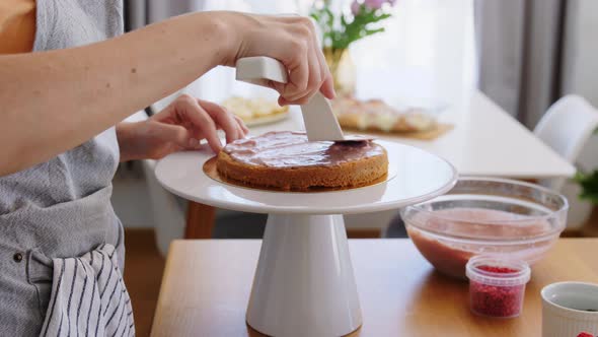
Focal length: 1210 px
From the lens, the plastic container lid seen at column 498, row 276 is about 1.41 m away.
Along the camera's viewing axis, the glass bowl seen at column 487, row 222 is 1.51 m out.
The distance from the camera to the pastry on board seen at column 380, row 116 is 2.42 m.
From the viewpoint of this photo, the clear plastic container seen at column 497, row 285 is 1.39 m away.
